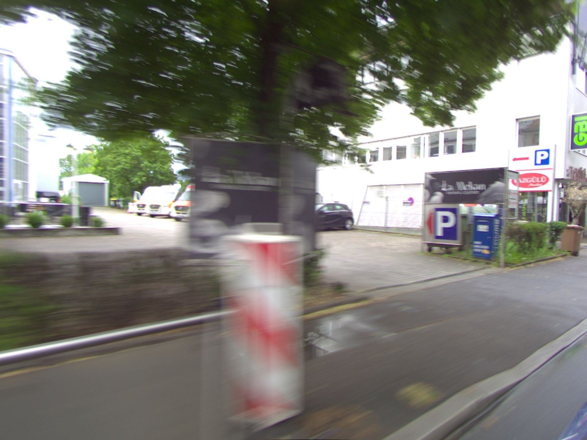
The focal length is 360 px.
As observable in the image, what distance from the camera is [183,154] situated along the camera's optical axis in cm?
451

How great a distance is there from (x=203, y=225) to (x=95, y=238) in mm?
9942

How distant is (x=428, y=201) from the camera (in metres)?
11.1

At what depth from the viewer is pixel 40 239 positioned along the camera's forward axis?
12.0 metres

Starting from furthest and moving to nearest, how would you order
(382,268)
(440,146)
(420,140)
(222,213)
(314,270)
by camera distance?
(420,140), (440,146), (382,268), (314,270), (222,213)

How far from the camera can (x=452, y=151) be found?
77.4ft

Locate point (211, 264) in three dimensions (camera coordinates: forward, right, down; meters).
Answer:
(5.10, -1.13, 0.59)

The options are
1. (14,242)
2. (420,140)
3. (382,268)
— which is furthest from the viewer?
(420,140)

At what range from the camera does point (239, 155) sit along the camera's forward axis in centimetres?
464

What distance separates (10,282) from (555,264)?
1159 centimetres

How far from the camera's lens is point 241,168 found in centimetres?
465

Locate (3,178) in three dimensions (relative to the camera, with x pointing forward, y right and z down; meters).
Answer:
(22.97, -17.58, -2.46)

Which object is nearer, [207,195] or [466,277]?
[207,195]

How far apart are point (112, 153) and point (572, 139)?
2156 centimetres

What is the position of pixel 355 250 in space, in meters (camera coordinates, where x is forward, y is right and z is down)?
(11.55, 1.99, 0.93)

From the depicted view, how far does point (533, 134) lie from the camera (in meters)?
23.5

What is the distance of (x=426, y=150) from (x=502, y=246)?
15206 millimetres

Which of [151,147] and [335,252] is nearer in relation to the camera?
[151,147]

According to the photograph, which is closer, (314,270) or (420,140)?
(314,270)

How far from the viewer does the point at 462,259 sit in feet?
33.2

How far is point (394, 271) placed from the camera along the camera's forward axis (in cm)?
831

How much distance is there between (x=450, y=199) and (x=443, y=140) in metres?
14.2

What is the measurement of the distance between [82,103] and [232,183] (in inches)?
70.3
